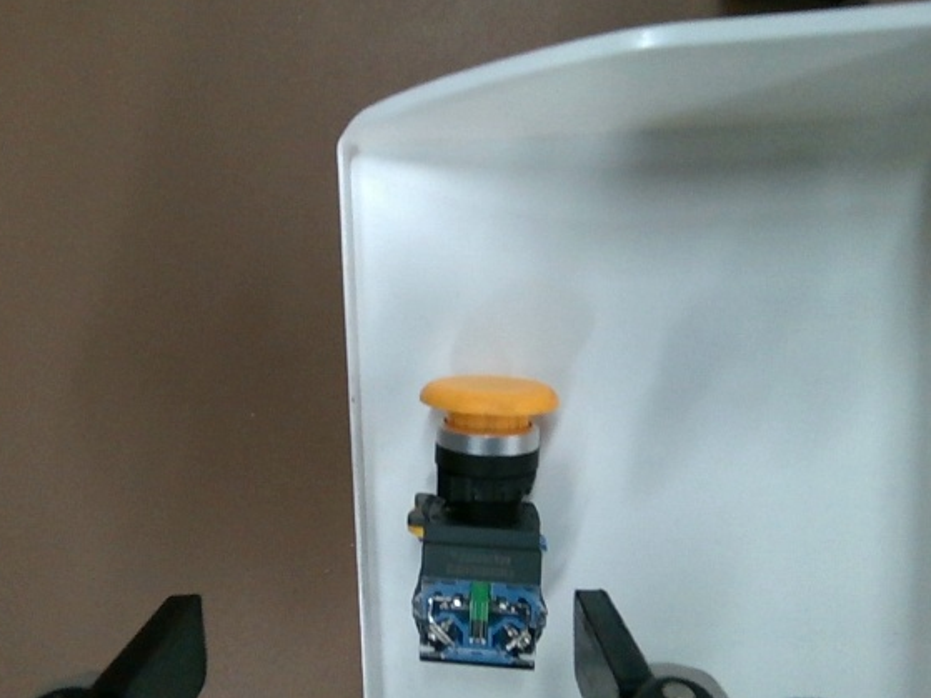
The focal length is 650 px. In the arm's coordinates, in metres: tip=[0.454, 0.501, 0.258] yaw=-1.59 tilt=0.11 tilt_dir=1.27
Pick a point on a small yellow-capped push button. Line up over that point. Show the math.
Small yellow-capped push button: at (482, 402)
Where the gripper would land: (413, 539)
Gap right in the picture ≈ 0.023 m
Gap up in the picture ≈ 0.048 m
Picture right, in the arm's axes = (cos(yaw), sin(yaw)) = (cos(-1.59), sin(-1.59)) = (-0.019, -1.000)
Picture up, in the arm's axes = (-sin(yaw), cos(yaw)) = (1.000, -0.019)
Move = gap right × picture right + gap up × picture up = 0.023 × (-0.019, -1.000) + 0.048 × (1.000, -0.019) = (0.048, -0.024) m
Target = tip + move = (0.454, 0.501) + (0.048, -0.024) = (0.502, 0.477) m
Length of the move = √(0.048² + (-0.024)²) = 0.054 m
Lined up before moving (within 0.02 m)? 0.054 ≥ 0.02, so no
